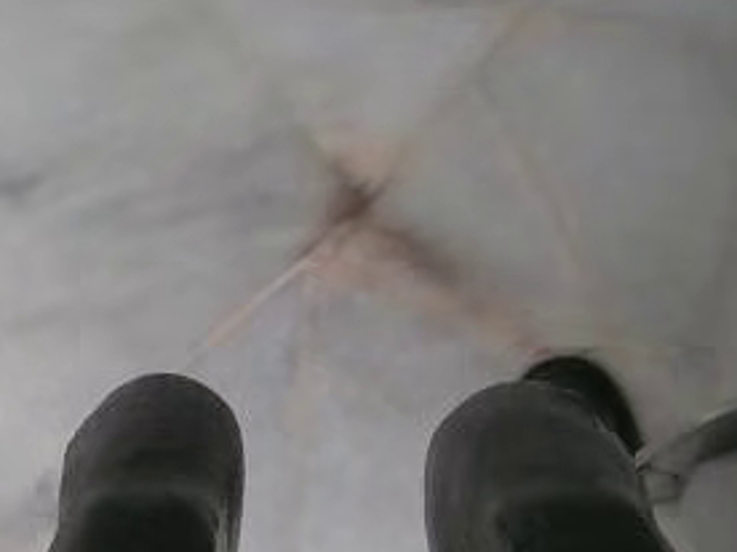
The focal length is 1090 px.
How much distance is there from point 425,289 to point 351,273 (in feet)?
0.139

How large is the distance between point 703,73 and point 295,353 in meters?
0.264

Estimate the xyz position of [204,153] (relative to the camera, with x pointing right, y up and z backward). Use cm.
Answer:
(-9.5, 6.9, -62.6)

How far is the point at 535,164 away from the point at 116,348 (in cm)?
25.7

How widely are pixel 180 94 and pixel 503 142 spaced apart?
0.600ft

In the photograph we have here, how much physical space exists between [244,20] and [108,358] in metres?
0.208

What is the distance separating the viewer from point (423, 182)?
622mm

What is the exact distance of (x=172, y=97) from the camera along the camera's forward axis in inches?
24.79

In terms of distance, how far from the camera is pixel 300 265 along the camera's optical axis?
2.034 ft

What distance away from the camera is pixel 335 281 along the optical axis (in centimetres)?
62.0

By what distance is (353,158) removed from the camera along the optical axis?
24.68 inches

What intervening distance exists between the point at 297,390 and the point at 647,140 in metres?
0.232

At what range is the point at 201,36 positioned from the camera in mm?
631

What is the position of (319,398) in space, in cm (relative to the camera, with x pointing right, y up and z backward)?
(-2.9, -6.9, -61.9)

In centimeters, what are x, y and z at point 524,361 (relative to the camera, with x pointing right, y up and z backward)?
(8.3, -4.7, -61.0)

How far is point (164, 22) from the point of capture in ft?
2.073

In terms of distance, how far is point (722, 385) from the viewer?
602mm

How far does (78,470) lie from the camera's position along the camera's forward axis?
88mm
